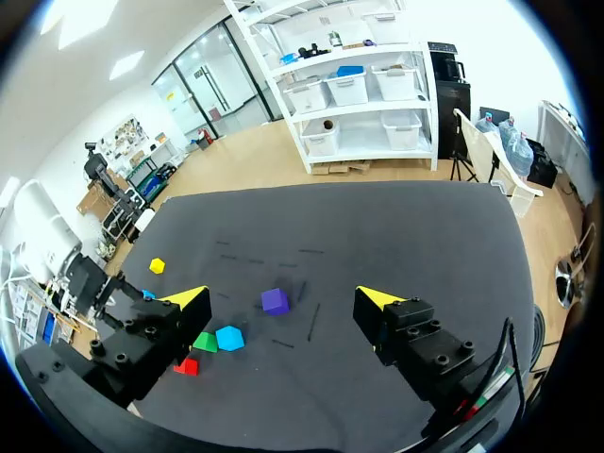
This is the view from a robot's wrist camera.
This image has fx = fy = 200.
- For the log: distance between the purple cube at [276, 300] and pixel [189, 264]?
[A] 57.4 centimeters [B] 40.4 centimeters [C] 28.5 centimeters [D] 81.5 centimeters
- C
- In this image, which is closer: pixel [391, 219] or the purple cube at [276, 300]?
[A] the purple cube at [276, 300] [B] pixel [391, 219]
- A
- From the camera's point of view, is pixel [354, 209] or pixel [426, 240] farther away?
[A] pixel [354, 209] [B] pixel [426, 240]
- A
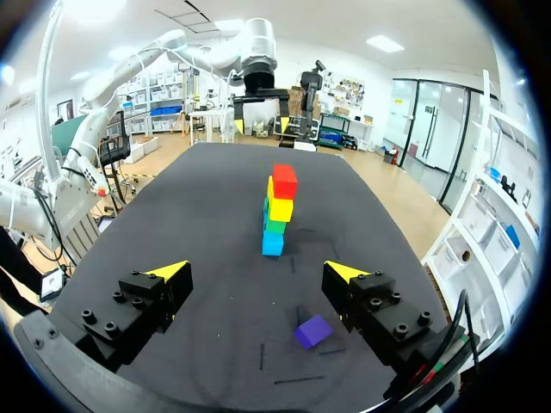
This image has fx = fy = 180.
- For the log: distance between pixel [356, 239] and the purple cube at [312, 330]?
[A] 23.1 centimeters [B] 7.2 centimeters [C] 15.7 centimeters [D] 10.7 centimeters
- A
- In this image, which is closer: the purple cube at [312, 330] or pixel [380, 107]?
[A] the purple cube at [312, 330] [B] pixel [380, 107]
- A
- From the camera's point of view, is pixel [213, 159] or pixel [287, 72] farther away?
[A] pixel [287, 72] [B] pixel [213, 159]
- A
